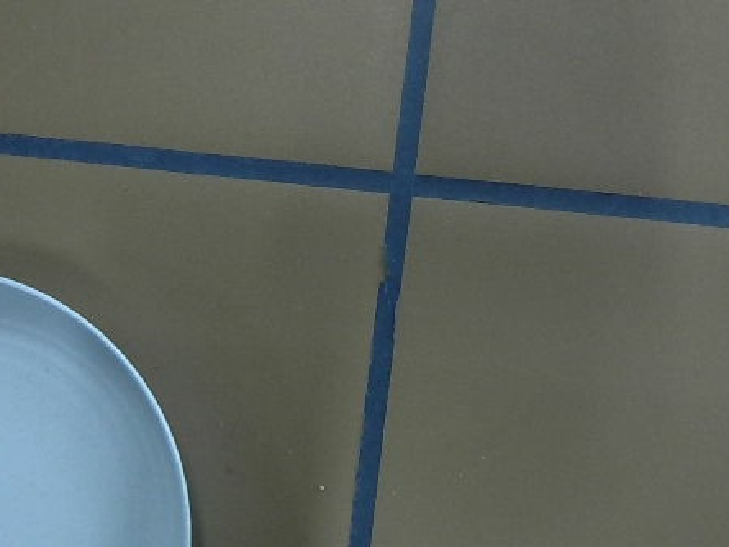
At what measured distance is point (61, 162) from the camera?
0.36m

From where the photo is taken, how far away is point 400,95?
35.0cm

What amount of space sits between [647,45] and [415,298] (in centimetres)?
15.4

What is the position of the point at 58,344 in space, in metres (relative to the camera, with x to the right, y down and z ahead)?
(-0.138, 0.032, 0.339)

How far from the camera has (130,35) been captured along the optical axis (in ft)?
1.18

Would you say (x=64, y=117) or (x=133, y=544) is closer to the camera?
(x=133, y=544)

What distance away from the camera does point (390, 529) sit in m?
0.34

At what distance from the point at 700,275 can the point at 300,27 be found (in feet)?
0.70

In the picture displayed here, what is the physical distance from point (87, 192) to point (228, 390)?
0.374 feet

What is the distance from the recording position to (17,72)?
1.182ft

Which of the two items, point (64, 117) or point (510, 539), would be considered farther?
point (64, 117)

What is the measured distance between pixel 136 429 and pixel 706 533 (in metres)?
0.26

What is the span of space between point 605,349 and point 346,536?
0.14 metres

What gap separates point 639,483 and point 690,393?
1.81 inches

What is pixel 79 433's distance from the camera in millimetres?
342

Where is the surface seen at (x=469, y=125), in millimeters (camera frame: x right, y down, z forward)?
(47, -67, 348)

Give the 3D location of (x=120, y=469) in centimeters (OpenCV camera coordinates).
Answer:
(-11.1, 8.9, 33.9)

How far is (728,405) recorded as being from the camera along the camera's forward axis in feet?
1.10

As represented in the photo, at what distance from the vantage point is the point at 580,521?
13.17 inches

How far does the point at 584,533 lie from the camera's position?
1.096 ft
